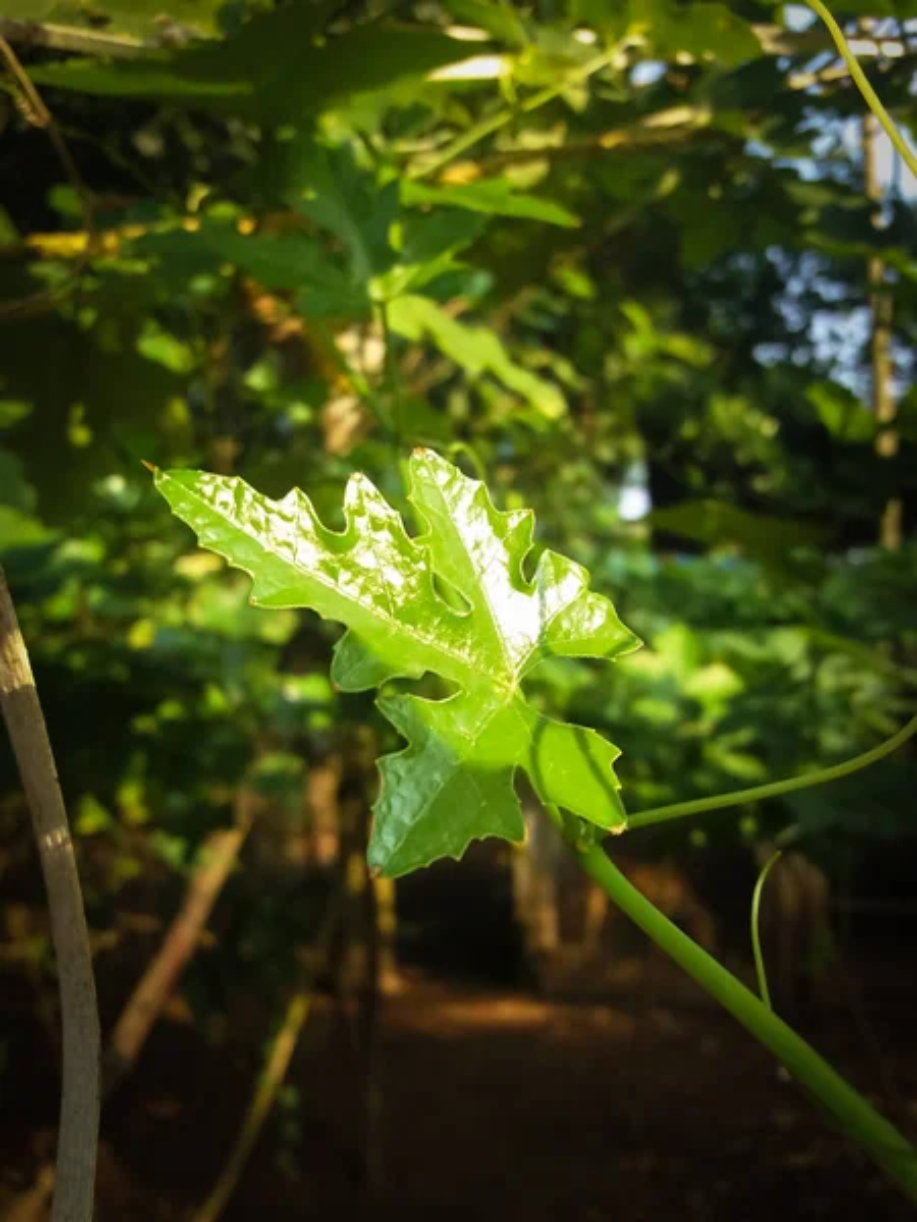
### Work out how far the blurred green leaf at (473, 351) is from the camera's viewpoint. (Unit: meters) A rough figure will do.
Around 0.76 m.

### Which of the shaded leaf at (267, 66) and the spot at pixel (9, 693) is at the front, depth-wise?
The spot at pixel (9, 693).

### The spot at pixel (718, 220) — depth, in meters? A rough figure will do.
Around 0.79 m.

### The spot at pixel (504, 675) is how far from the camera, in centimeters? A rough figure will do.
Around 44 cm.

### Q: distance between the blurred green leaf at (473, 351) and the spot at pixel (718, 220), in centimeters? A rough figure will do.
Around 12 cm.

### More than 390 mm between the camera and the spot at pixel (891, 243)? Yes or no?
Yes.

